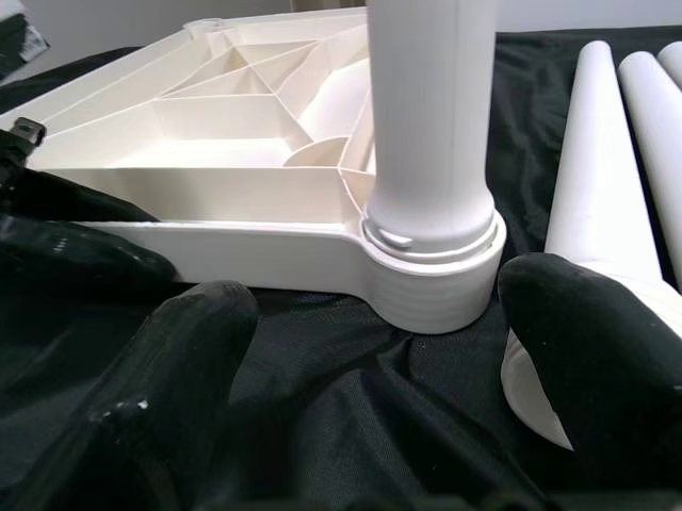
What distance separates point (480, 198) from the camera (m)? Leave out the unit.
0.125
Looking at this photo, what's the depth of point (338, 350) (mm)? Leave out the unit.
147
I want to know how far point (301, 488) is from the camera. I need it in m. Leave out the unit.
0.109
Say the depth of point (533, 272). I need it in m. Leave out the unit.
0.088
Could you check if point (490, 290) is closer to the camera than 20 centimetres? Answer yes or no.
yes
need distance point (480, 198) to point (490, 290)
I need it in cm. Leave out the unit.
3.3
